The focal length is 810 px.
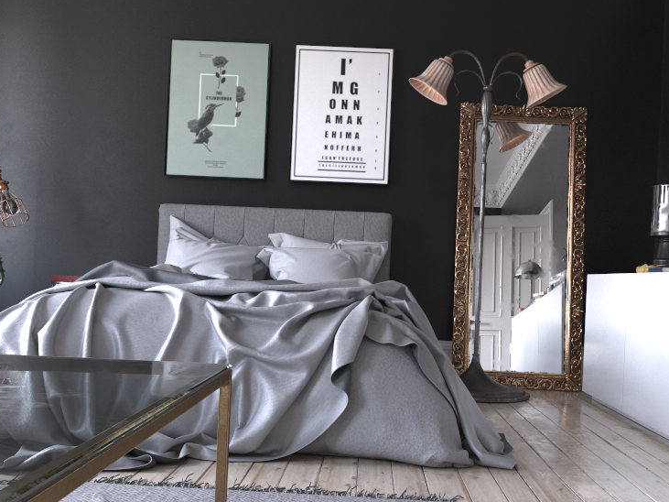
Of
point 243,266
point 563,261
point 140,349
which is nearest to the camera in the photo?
point 140,349

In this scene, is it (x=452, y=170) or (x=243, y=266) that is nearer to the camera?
(x=243, y=266)

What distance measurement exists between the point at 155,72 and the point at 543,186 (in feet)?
10.4

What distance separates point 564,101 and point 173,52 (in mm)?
3081

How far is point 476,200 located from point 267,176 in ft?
5.39

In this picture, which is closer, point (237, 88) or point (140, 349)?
point (140, 349)

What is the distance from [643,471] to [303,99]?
13.1 ft

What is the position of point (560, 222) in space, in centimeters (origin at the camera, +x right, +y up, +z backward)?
(175, 22, -622)

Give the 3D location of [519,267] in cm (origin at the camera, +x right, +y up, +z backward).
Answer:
(142, -12, -619)

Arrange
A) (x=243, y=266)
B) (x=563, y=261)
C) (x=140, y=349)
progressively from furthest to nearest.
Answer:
1. (x=563, y=261)
2. (x=243, y=266)
3. (x=140, y=349)

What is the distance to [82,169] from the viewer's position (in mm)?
6504

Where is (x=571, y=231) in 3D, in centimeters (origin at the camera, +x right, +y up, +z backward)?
(182, 15, -618)

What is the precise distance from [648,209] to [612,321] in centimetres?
158

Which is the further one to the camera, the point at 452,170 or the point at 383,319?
the point at 452,170

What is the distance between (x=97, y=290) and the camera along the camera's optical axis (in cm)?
384

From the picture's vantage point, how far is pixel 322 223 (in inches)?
246

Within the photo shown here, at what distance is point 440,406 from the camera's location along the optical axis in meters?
3.46

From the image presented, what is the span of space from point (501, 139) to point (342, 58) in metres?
1.39

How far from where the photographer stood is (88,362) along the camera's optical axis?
5.82 ft

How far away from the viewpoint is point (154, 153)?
6483 millimetres

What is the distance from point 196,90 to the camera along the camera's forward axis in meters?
6.44

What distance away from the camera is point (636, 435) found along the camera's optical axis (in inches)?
168

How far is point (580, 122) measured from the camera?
631 centimetres
